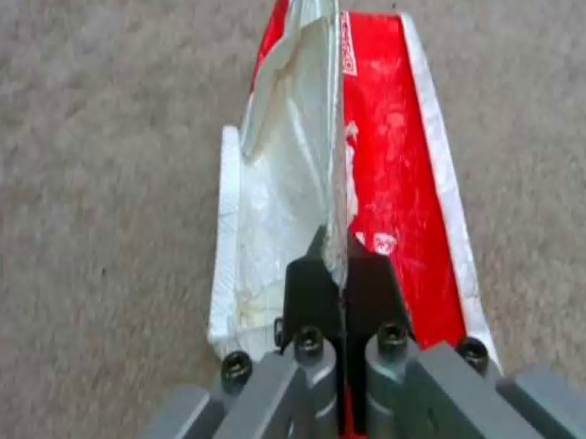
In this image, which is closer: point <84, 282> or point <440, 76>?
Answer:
Point <84, 282> is closer.
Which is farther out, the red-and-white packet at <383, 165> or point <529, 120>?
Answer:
I'd go with point <529, 120>.
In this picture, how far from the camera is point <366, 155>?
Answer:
It's roughly 15.9 centimeters from the lens.
